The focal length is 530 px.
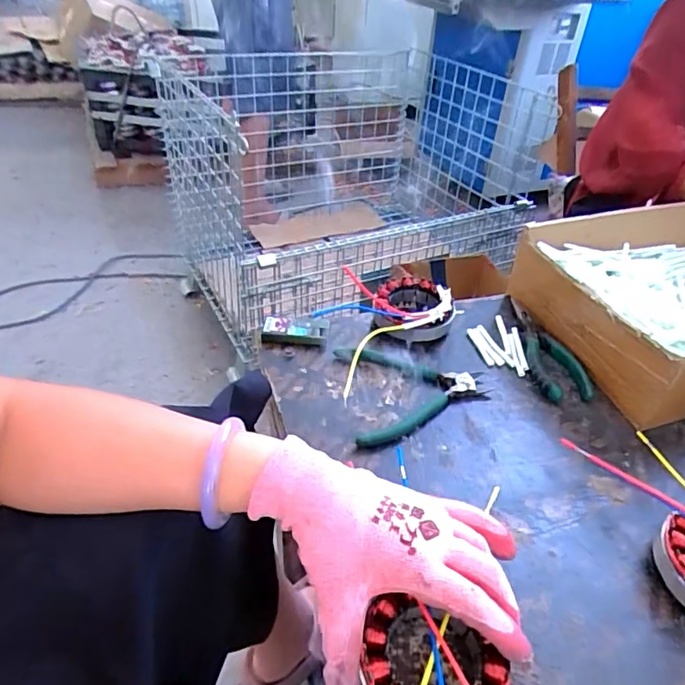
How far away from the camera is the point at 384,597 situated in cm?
32.0

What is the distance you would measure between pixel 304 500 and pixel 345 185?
5.373 feet

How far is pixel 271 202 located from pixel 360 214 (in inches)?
12.34

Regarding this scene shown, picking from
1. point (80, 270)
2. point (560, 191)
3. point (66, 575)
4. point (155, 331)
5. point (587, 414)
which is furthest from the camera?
point (80, 270)

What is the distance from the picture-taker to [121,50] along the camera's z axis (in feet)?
7.87

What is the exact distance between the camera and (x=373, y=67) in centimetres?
156.2

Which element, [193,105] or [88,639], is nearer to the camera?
[88,639]

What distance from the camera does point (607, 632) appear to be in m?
0.34

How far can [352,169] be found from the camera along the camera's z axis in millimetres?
1796

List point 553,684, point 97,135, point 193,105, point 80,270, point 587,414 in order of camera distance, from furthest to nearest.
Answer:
point 97,135, point 80,270, point 193,105, point 587,414, point 553,684

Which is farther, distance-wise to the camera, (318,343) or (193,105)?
(193,105)

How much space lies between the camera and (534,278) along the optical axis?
0.61m

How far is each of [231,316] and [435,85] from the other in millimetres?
891

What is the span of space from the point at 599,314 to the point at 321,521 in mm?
340

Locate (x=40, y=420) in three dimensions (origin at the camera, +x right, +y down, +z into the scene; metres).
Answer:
(-0.181, 0.047, 0.328)

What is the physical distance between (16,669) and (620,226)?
692 mm

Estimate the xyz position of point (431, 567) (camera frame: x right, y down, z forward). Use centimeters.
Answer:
(5.0, 12.5, 29.3)

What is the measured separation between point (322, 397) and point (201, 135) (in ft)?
3.36

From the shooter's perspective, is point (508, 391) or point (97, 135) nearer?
point (508, 391)

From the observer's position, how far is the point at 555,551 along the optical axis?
1.261 ft

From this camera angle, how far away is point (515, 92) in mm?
1292

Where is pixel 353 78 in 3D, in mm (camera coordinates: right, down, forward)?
(35, -792, 1593)

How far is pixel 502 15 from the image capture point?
158.1cm
